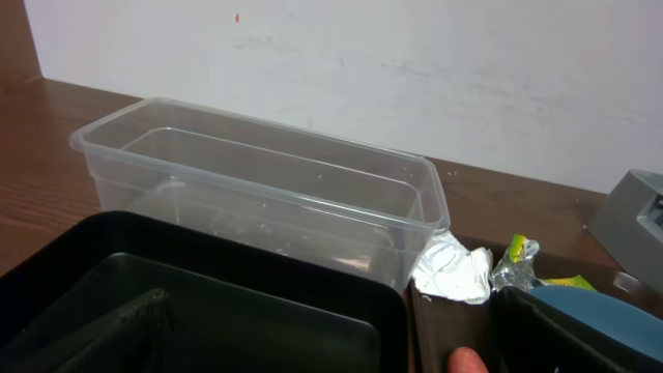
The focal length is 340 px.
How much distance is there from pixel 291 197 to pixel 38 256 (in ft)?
0.599

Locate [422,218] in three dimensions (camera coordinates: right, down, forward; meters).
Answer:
(0.084, 0.030, 0.323)

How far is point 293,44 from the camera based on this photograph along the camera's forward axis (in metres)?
0.547

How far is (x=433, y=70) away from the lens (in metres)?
0.550

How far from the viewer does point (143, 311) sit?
0.081 metres

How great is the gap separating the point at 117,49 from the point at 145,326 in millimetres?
650

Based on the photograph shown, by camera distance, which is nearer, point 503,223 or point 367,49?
point 503,223

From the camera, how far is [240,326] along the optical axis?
26.1 cm

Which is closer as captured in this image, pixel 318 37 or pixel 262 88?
pixel 318 37

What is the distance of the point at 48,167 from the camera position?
393 mm

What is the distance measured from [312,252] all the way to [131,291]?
14.9 centimetres

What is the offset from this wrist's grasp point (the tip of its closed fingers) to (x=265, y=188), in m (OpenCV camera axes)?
(-0.052, -0.033, 0.165)

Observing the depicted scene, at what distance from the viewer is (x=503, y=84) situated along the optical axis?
0.552 metres

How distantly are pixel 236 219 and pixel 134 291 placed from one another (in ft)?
0.324

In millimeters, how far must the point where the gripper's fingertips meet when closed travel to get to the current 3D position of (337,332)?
198

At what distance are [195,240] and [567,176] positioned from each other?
0.652m

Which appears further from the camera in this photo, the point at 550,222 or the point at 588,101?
the point at 588,101

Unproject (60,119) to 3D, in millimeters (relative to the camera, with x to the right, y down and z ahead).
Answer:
(-405, -99, 493)

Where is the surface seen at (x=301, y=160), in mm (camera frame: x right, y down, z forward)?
(-37, -30, 384)

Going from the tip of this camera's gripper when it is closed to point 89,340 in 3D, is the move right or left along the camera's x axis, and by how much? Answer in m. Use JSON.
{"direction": "left", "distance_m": 0.047}

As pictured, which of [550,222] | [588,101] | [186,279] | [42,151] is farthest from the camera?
[588,101]

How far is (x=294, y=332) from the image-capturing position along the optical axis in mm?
267

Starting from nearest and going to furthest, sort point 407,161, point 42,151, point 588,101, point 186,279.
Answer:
point 186,279, point 407,161, point 42,151, point 588,101

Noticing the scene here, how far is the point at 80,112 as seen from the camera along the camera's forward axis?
0.523 meters

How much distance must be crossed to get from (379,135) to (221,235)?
0.387 meters

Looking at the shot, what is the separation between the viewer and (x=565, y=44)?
51.6 cm

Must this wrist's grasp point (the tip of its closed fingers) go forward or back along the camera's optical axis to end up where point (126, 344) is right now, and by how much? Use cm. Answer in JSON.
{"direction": "back", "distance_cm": 2.1}
